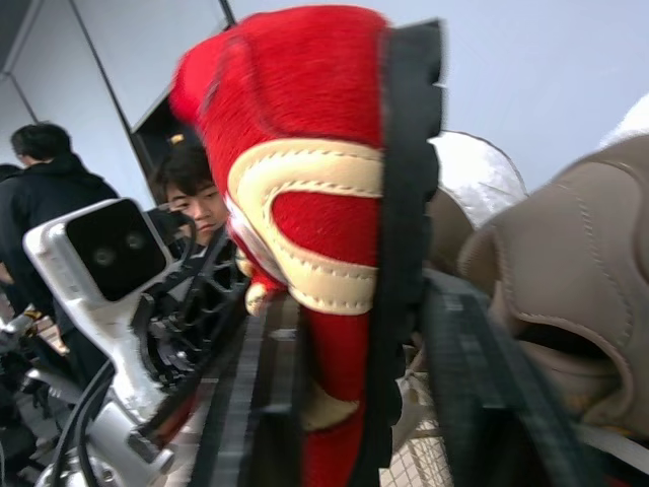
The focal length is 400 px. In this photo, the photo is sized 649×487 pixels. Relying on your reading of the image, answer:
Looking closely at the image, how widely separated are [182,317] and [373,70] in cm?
12.7

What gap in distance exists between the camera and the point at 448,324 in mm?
75

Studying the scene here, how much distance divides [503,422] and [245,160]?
0.066 meters

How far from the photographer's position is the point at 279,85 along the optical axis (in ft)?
0.250

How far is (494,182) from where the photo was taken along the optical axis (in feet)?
0.701

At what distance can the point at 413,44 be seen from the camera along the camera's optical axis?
79 mm

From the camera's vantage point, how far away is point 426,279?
8.7cm

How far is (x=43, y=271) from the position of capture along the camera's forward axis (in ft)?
0.566

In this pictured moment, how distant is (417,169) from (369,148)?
1.0cm

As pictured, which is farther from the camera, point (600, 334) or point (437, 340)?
point (600, 334)

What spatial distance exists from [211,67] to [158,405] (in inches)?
5.05

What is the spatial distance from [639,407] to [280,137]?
132mm

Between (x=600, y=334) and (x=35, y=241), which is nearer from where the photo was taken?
(x=600, y=334)

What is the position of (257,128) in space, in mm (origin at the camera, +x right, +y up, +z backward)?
(-13, 23, -78)

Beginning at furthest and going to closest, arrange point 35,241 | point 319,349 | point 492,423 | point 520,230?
point 35,241
point 520,230
point 319,349
point 492,423

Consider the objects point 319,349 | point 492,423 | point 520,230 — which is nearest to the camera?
point 492,423

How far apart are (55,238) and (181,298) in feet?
0.201

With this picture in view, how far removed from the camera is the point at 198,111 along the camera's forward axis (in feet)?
0.273

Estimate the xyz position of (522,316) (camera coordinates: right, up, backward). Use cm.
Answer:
(6.0, -2.1, -11.8)

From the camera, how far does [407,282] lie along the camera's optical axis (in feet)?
0.266

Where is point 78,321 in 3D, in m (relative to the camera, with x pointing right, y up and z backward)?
(-0.108, -0.033, -0.174)

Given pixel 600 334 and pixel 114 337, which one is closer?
pixel 600 334

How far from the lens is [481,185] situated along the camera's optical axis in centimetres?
21.2
